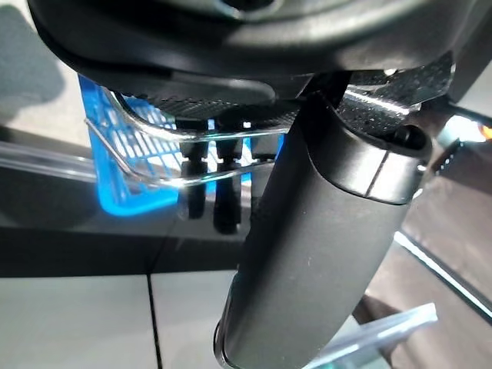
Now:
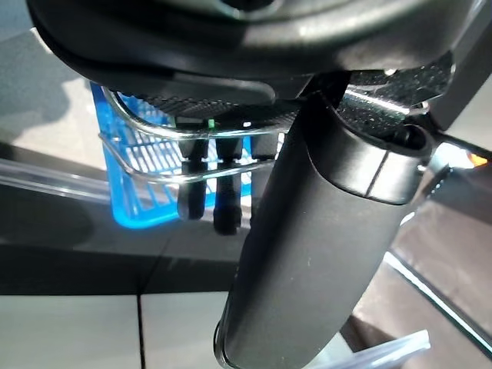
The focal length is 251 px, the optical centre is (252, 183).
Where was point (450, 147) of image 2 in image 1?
[461, 119]
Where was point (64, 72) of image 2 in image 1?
hidden
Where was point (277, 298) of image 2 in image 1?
moved
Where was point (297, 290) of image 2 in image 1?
moved
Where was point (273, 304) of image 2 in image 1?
moved
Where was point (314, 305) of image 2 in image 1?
moved
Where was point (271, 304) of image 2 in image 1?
moved
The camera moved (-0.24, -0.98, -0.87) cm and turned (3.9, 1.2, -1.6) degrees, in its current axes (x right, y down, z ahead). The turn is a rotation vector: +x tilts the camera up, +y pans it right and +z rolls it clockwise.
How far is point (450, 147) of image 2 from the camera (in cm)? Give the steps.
Match in image 1: (461, 119)
Lens distortion: small
Corrected for the turn = (461, 119) rotated by (-3.9, -1.2, 1.6) degrees = (451, 143)
Shift in y = 143 − 147 = -4 px, too small to triangulate
Depth by eye ≈ 77.1 cm
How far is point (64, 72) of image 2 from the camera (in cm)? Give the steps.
Match in image 1: hidden, so can't triangulate
Depth by eye ≈ 39.1 cm
